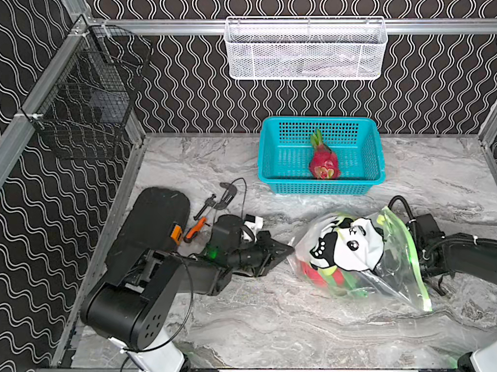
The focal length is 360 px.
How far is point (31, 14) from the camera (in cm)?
76.7
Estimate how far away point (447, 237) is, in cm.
71.5
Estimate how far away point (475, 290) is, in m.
0.903
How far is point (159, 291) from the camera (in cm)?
48.5
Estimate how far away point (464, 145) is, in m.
1.214
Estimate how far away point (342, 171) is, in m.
1.151
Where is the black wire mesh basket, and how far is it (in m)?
(86, 100), 0.967 m
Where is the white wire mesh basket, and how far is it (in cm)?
(305, 50), 105.3 cm
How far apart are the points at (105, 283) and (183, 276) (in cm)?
10.2
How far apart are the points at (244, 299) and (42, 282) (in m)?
0.444
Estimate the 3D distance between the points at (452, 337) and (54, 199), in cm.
97.2
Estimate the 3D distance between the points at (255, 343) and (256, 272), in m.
0.156
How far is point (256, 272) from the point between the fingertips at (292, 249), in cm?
10.8
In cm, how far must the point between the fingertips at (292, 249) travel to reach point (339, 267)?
15.7
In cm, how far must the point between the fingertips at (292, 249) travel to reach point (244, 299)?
16.9
